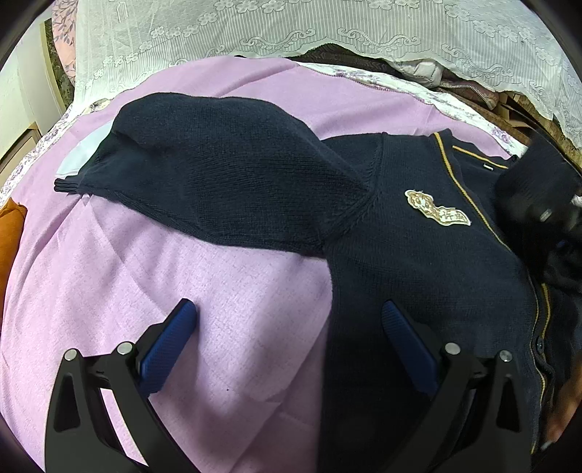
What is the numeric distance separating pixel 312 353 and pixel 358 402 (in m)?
0.037

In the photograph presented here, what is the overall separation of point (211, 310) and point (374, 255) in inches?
3.81

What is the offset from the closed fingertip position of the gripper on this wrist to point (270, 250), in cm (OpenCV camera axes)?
(-1.0, -2.8, 0.1)

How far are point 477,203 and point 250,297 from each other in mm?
203

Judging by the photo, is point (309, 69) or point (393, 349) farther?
point (309, 69)

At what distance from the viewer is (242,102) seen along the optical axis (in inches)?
5.22

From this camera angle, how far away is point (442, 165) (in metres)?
0.168

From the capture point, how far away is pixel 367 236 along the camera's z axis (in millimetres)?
129

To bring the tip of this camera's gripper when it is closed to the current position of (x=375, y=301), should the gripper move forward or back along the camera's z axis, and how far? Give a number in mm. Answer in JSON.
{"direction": "back", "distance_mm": 20}

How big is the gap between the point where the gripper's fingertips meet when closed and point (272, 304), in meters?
0.017

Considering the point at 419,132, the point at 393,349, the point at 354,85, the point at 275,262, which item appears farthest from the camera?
the point at 354,85

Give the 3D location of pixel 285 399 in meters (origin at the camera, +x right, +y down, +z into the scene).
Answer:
(-0.001, 0.080, 0.090)

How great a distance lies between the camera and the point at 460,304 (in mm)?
99

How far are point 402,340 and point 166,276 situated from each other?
13.4cm

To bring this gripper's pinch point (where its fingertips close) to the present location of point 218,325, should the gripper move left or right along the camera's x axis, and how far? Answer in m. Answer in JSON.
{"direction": "left", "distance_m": 0.037}

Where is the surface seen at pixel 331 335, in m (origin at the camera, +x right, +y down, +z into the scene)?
(0.022, 0.050, 0.106)

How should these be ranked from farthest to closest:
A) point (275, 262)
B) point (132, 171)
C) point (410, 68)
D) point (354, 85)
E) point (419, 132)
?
point (410, 68), point (354, 85), point (419, 132), point (132, 171), point (275, 262)

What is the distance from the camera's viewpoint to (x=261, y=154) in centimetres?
12.7

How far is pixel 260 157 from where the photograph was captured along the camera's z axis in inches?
4.99

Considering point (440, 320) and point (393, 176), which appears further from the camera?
point (393, 176)

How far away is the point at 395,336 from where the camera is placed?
0.089 metres

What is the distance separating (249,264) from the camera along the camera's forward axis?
5.01 inches

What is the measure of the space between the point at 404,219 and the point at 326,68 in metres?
0.347

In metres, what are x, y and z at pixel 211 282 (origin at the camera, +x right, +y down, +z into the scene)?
(-0.044, 0.025, 0.121)

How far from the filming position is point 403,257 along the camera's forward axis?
11.9cm

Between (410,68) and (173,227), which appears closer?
(173,227)

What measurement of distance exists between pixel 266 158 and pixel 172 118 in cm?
8.3
